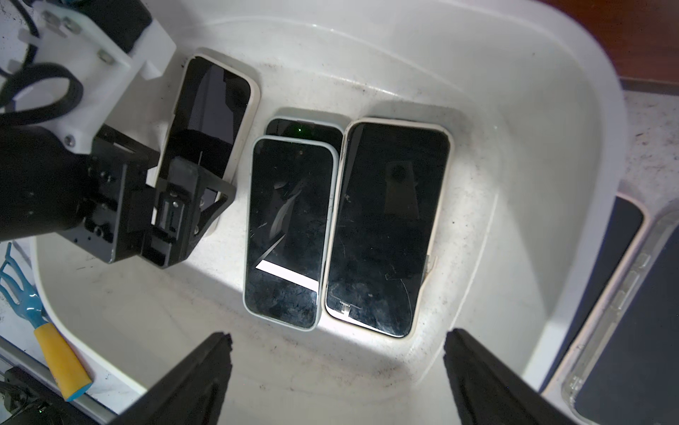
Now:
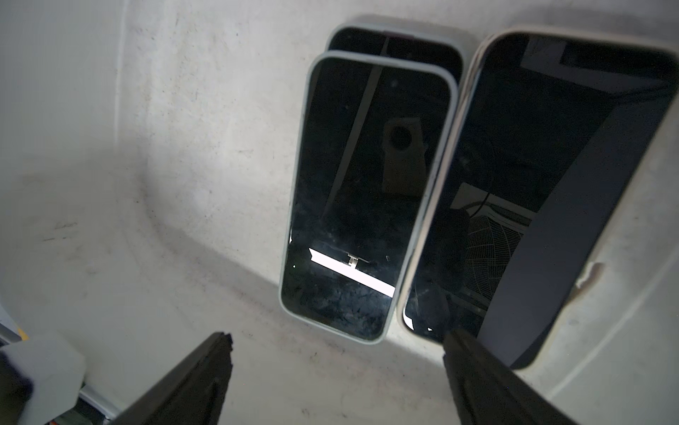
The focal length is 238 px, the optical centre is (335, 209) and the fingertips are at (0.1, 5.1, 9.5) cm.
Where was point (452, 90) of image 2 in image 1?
[334, 156]
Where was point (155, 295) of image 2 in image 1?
[155, 308]
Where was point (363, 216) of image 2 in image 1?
[292, 236]
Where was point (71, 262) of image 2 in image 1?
[95, 284]
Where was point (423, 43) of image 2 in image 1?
[319, 126]
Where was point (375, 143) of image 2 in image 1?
[295, 188]
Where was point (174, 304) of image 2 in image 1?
[169, 313]
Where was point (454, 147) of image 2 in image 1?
[340, 188]
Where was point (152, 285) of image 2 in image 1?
[153, 300]
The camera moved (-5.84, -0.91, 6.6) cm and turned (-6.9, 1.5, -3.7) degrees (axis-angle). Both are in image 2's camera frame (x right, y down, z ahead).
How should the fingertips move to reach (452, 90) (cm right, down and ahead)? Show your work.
Match in image 1: (334, 156)
Lens distortion: small
With the camera's turn undone = (334, 156) rotated by (6.9, -1.5, 3.7) degrees = (332, 125)
Parallax in x = 332 - 452 = -120 px
Pixels from centre = 332 - 335 = -3 px
Depth = (focal length * move right - pixels from centre * move ahead) / parallax = (238 * (-5.84) - (-3) * 6.6) / (-120) = (-1389.92 - (-19.8)) / (-120) = -1370.12 / (-120) = 11.4 cm
Right of the camera ~ 5.6 cm
Down from the camera ~ -5.3 cm
Offset = (right, down, depth) - fingertips = (5.6, -5.3, 11.4) - (0.1, 5.1, 9.5) = (5.5, -10.4, 1.9) cm
Between the fingers? no
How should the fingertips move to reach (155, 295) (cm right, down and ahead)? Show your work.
Match in image 1: (155, 308)
Lens distortion: small, but non-square pixels can throw off triangulation
Estimated depth ~ 17.4 cm
Right of the camera ~ -13.2 cm
Down from the camera ~ 5.9 cm
Offset = (right, down, depth) - fingertips = (-13.2, 5.9, 17.4) - (0.1, 5.1, 9.5) = (-13.3, 0.8, 7.9) cm
Between the fingers? no
